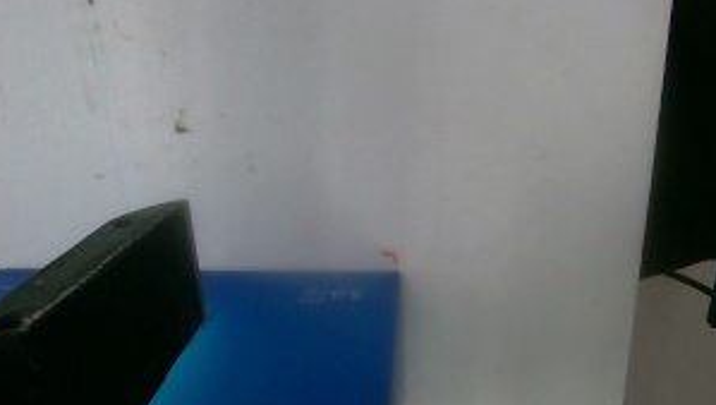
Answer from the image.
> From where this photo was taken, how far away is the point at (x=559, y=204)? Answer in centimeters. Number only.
28.4
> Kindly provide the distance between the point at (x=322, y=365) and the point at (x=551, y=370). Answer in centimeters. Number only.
17.0
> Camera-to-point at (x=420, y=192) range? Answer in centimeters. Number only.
29.1
